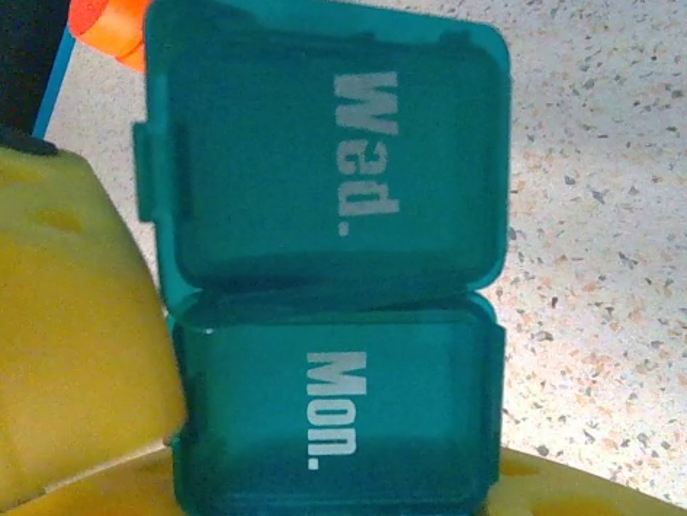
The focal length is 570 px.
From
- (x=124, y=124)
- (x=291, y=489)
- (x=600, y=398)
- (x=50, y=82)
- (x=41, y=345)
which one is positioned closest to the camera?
(x=41, y=345)

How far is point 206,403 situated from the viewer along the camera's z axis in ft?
0.22

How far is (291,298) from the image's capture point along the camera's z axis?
0.214 feet

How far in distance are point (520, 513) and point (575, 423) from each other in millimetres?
125

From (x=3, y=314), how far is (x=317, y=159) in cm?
3.4

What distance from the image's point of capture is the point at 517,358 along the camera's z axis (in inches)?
7.70

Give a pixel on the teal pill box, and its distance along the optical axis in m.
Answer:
(331,414), 0.067 m

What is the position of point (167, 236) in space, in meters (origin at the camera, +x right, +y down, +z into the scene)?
(-0.020, -0.002, 0.065)

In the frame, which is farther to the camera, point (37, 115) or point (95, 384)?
point (37, 115)

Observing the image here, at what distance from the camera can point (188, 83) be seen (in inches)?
2.46

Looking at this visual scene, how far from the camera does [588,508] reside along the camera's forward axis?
0.07 metres

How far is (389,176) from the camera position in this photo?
63 millimetres

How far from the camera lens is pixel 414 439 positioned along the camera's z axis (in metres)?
0.07

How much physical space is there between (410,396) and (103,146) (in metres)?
0.46

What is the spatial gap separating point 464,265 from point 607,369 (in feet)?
0.44

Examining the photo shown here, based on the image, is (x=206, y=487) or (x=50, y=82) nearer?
(x=206, y=487)

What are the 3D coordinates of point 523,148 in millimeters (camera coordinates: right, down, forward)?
(67, -40, 211)

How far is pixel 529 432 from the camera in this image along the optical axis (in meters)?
0.19
